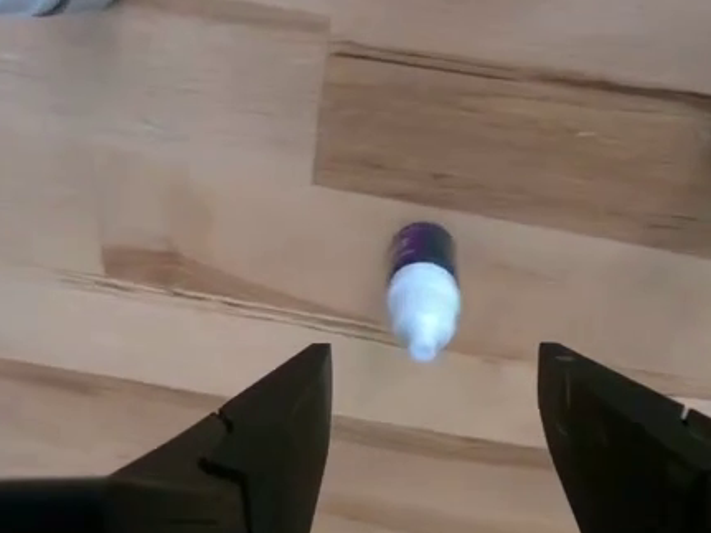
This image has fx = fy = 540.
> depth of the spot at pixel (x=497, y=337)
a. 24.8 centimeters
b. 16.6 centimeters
b
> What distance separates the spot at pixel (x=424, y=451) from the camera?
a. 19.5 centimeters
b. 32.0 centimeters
a
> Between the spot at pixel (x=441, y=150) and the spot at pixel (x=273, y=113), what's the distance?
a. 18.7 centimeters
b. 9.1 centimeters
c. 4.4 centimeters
c
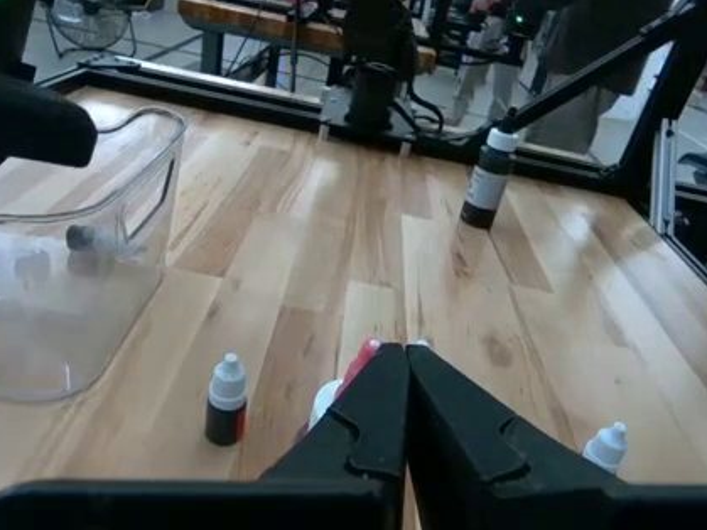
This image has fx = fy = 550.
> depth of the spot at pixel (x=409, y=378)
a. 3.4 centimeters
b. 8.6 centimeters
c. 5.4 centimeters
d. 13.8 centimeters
b
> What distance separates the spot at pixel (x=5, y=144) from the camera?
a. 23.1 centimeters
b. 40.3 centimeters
a
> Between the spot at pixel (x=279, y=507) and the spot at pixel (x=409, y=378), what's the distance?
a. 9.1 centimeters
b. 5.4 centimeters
b
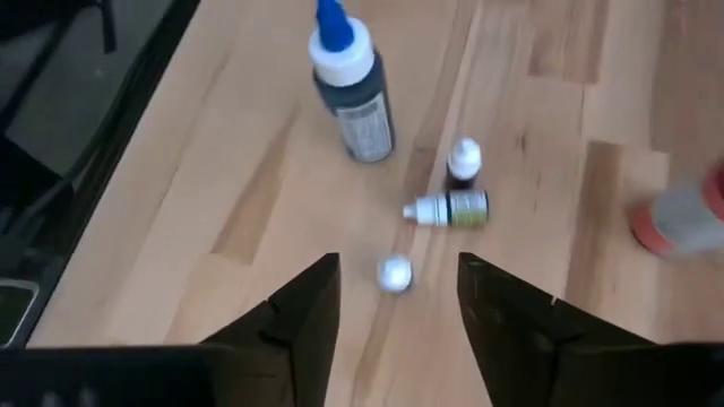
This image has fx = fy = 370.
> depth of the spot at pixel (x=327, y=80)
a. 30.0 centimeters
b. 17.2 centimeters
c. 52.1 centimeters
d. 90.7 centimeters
b
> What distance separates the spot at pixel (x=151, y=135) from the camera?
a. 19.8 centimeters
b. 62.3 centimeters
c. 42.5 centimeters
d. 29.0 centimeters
d
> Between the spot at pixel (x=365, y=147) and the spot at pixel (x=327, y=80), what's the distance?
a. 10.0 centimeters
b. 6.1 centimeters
b
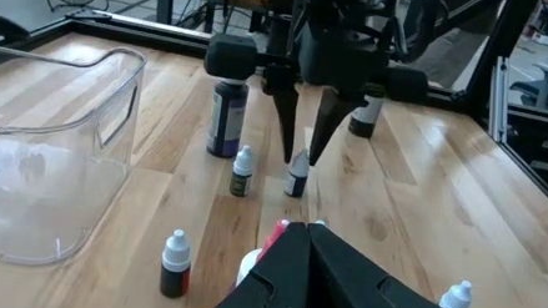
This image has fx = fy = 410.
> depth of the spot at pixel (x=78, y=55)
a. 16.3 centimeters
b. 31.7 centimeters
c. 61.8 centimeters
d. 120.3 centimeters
c
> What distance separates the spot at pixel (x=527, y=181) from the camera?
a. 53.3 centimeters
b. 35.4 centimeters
a
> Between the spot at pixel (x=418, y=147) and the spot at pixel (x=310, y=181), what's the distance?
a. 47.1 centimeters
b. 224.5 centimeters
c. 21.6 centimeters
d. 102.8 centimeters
c
